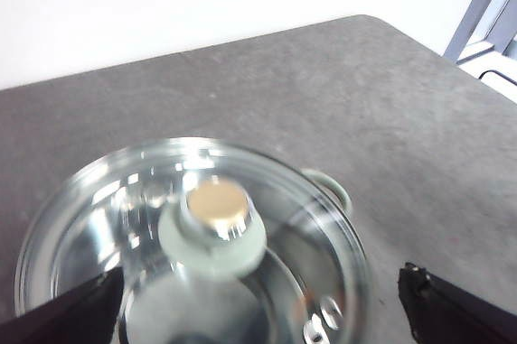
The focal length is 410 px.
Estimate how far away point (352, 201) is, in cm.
56.6
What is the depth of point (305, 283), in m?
0.38
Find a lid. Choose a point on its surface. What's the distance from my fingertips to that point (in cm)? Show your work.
Where the fingertips would meet: pixel (263, 278), depth ~ 13.3 cm
Lid: pixel (243, 317), depth ~ 41.0 cm
Ahead = object depth - fingertip depth = 41.0 - 13.3 = 27.7 cm
Right of the fingertips ~ -2.0 cm
Down from the fingertips ~ 9.5 cm
Distance = sqrt(ahead**2 + right**2 + down**2) = sqrt(27.7**2 + (-2.0)**2 + 9.5**2) = 29.4 cm
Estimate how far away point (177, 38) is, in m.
0.73
